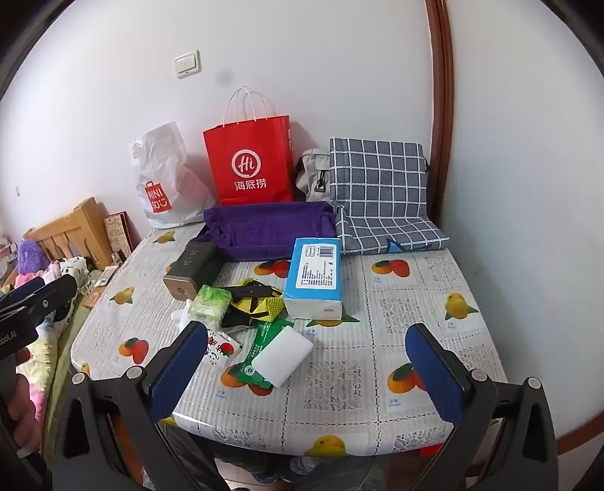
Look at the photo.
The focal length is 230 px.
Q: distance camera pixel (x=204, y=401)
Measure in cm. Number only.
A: 26.6
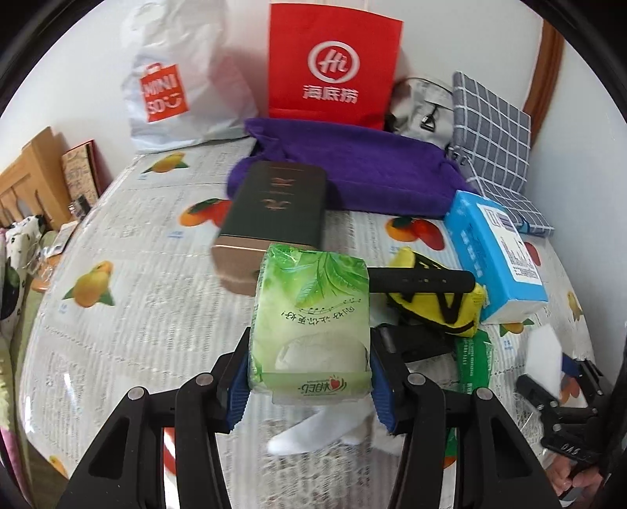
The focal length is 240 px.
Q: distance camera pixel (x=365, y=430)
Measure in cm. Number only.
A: 14.2
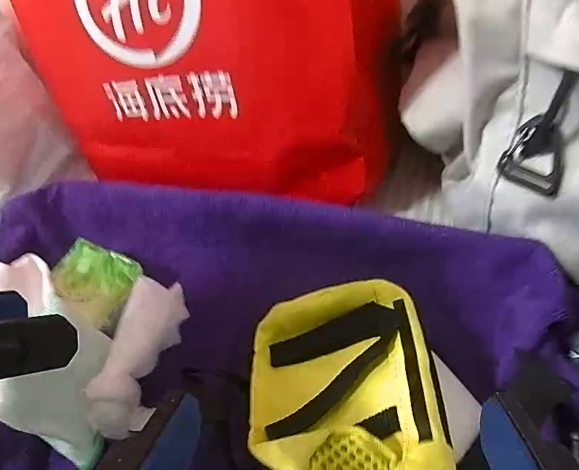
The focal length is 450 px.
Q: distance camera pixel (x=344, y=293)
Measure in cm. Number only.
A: 18.8
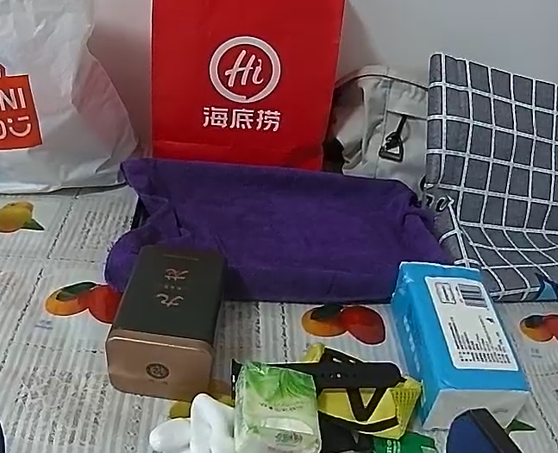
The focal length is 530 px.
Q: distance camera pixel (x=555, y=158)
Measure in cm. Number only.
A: 67.4
